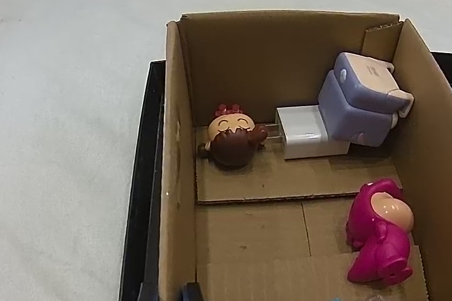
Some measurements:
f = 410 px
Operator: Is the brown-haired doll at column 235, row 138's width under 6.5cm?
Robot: Yep
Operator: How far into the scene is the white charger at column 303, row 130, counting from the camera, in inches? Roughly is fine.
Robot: About 10in from the camera.
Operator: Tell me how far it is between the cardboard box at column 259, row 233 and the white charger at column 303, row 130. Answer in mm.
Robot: I get 73mm.
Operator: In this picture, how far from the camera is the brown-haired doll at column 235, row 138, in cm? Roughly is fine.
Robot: Roughly 26cm.
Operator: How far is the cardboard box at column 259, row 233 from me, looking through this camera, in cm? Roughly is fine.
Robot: Estimated at 25cm.
